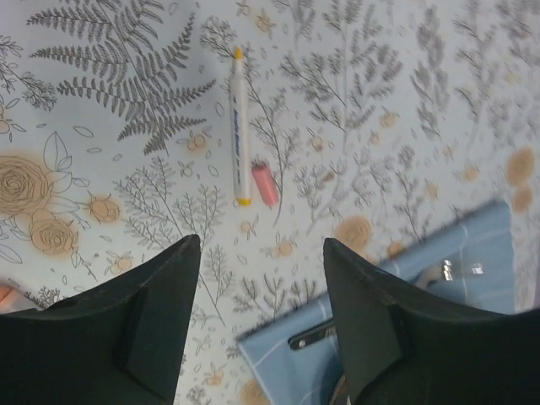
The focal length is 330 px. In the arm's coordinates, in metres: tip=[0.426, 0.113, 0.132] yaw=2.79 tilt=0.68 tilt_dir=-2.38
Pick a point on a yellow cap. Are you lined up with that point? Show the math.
Yellow cap: at (242, 202)
Going straight down, the gripper lands at: (212, 189)
Gap right in the image ≈ 0.023 m
Gap up in the image ≈ -0.010 m
Image right, in the arm's axes = (cos(yaw), sin(yaw)) = (cos(2.79), sin(2.79)) = (-0.939, 0.344)
Image up, in the arm's axes = (-sin(yaw), cos(yaw)) = (-0.344, -0.939)
Move = gap right · image right + gap up · image up = 0.023 · (-0.939, 0.344) + (-0.010) · (-0.344, -0.939) = (-0.018, 0.017) m
Target = tip + move = (0.426, 0.113) + (-0.018, 0.017) = (0.408, 0.130) m
Length of the move = √((-0.018)² + 0.017²) = 0.025 m
Lined up (within 0.02 m)? 0.025 ≥ 0.02, so no
